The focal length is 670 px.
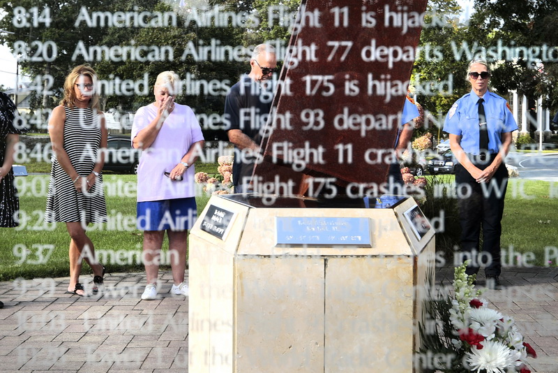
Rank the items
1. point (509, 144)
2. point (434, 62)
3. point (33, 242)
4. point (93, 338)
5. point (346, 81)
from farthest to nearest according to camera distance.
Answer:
point (33, 242)
point (434, 62)
point (509, 144)
point (93, 338)
point (346, 81)

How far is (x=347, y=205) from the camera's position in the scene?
302 cm

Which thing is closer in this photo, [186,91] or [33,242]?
[186,91]

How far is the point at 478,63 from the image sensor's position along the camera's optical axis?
19.6 ft

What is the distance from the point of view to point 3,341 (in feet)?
14.9

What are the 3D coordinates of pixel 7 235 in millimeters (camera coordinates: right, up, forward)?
(-3694, -659, 9148)

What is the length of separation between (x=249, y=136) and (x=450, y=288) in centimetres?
233

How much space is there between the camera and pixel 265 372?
272cm

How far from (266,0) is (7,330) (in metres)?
4.14

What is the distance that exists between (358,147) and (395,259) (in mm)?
716

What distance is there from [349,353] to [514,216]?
9.52 m

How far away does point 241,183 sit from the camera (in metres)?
4.96

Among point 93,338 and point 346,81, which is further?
point 93,338

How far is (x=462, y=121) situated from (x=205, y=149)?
92.9 inches

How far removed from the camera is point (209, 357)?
2.97 meters

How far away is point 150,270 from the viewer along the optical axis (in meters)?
5.78

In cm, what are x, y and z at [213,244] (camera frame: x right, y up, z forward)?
(-29, -25, 294)

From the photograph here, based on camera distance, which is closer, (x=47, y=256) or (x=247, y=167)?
(x=247, y=167)

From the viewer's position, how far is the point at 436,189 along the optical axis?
7699mm

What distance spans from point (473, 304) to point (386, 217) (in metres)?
0.80

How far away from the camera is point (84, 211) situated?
5.75 meters

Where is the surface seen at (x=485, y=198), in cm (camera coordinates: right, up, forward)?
(189, -11, 615)

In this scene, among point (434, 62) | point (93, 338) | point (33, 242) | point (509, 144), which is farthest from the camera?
point (33, 242)
